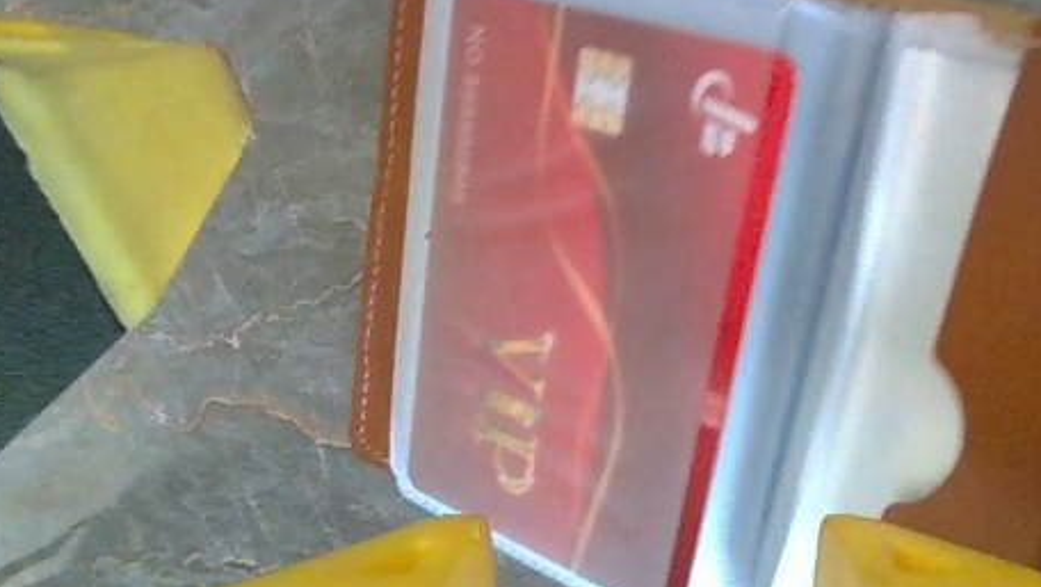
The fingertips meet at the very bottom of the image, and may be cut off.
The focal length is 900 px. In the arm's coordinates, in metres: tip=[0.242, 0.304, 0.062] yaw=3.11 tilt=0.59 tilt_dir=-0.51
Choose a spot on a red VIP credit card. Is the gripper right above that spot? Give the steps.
Red VIP credit card: at (610, 145)
Going straight down, the gripper lands at: (772, 449)
Gap right in the image ≈ -0.023 m
Gap up in the image ≈ 0.039 m
Image right, in the arm's axes = (cos(yaw), sin(yaw)) = (cos(3.11), sin(3.11)) = (-1.000, 0.032)
Image up, in the arm's axes = (-sin(yaw), cos(yaw)) = (-0.032, -1.000)
Move = gap right × image right + gap up × image up = -0.023 × (-1.000, 0.032) + 0.039 × (-0.032, -1.000) = (0.022, -0.040) m
New position = tip + move = (0.242, 0.304) + (0.022, -0.040) = (0.264, 0.264) m
Distance to move = √(0.022² + (-0.040)²) = 0.046 m
Lined up (within 0.02 m)? 0.046 ≥ 0.02, so no
